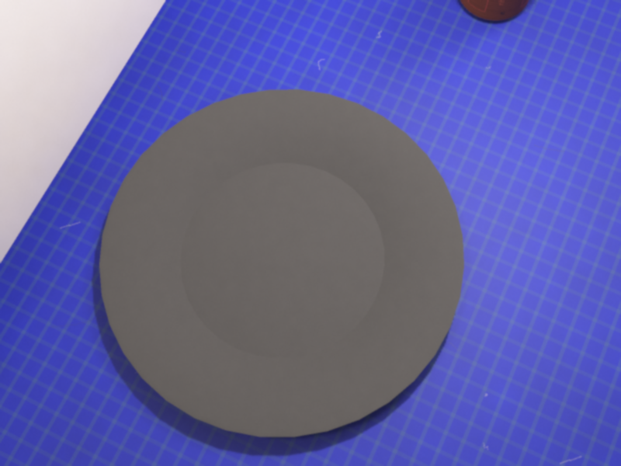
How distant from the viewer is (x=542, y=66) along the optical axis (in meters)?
0.573

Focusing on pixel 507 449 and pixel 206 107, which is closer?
pixel 507 449

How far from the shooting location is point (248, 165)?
548 millimetres

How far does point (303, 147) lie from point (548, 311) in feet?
0.636

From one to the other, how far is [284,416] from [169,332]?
0.090 meters

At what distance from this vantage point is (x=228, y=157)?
1.795ft

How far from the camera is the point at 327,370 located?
49.6cm

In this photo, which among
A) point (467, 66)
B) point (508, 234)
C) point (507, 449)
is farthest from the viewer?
point (467, 66)

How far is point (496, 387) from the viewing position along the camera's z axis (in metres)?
0.499

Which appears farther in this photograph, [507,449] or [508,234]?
[508,234]

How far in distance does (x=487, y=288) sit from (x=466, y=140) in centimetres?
10.6

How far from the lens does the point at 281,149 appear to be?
549mm

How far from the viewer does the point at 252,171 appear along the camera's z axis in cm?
54.8

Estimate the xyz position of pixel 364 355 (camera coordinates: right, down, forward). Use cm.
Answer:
(3.3, 7.6, 49.8)

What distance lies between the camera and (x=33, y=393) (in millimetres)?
506

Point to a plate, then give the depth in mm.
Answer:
(282,262), 525 mm

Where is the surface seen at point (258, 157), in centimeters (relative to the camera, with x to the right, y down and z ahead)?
(-3.5, -5.2, 54.9)

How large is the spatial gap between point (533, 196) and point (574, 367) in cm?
11.6
